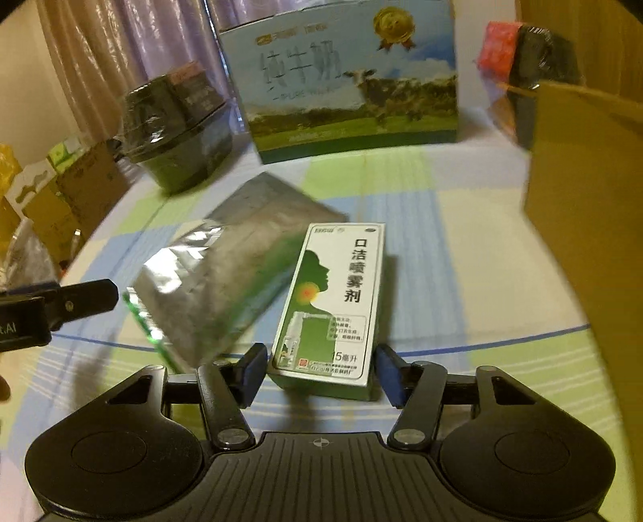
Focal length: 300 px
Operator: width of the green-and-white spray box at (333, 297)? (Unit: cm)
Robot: 4.8 cm wide.
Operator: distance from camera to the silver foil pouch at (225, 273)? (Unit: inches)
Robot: 7.7 in.
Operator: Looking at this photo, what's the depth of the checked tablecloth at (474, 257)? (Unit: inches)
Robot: 8.4 in from the camera.
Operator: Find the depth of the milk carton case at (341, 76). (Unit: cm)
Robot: About 29.4 cm.
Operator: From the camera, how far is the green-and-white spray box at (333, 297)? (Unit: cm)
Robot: It's about 15.3 cm away.
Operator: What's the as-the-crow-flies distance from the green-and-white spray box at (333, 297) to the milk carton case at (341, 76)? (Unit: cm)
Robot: The distance is about 28.2 cm.
